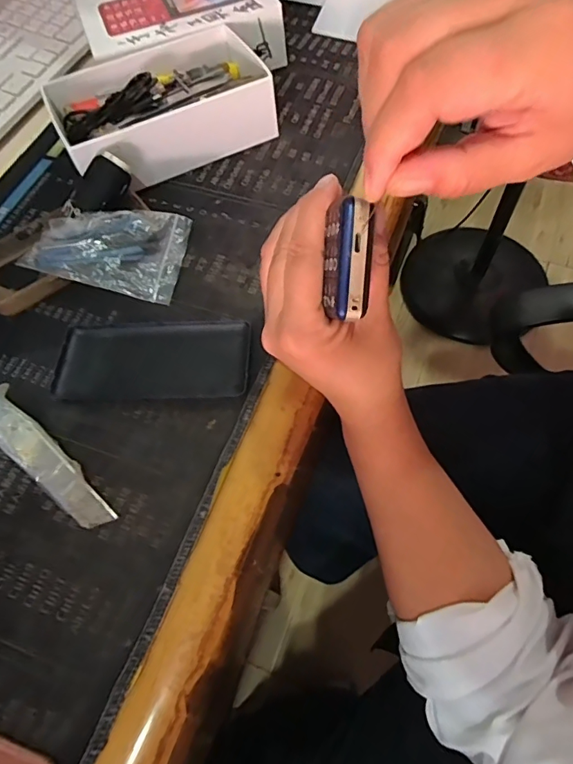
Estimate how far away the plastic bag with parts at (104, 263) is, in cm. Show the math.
Endpoints: (17, 260), (170, 302)
Real size ≈ 11.7 cm
Size in pixels = √((170 − 17)² + (302 − 260)²) = 159 px
Focal length ≈ 470 px
Depth = focal length × real size ÷ size in pixels = 470 × 11.7 ÷ 159 = 34.6 cm
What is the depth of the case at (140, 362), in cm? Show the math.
Endpoints: (57, 364), (250, 359)
Real size ≈ 12.7 cm
Size in pixels = √((250 − 57)² + (364 − 359)²) = 193 px
Depth = focal length × real size ÷ size in pixels = 470 × 12.7 ÷ 193 = 30.9 cm
